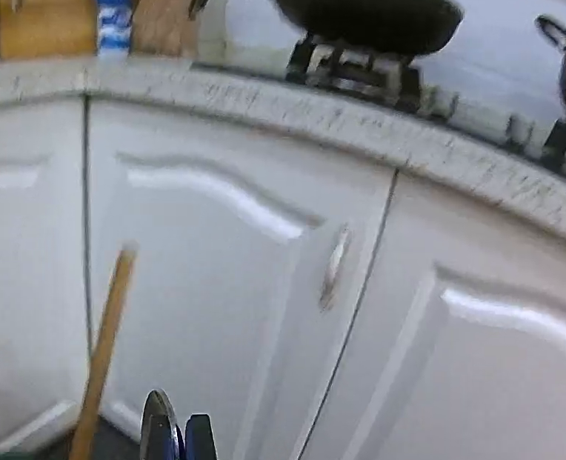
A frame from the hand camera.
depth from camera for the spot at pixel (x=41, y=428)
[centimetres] 72.6 centimetres.
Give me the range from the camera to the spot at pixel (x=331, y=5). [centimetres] 61.9 centimetres.
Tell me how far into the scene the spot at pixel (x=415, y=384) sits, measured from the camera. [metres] 0.513 metres.
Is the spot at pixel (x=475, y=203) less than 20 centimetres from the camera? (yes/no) No.
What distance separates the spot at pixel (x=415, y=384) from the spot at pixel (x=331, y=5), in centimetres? 52.4 centimetres.
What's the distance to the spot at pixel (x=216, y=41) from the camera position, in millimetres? 1076 millimetres.
